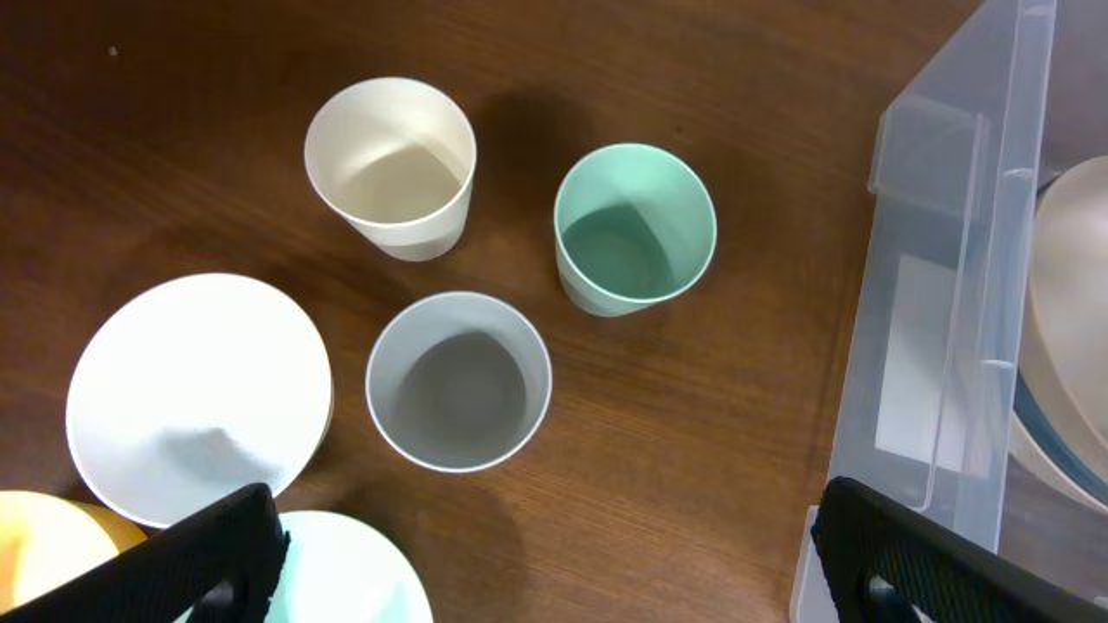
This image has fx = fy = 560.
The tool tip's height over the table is 22.8cm.
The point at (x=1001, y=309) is 13.5cm above the table.
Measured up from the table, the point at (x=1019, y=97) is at 13.8cm.
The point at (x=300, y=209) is 0.0cm above the table.
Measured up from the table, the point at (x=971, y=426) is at 12.8cm.
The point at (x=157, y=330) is 3.2cm above the table.
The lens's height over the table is 32.8cm.
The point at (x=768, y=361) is 0.0cm above the table.
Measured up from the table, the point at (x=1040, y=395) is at 6.7cm.
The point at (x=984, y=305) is 13.1cm above the table.
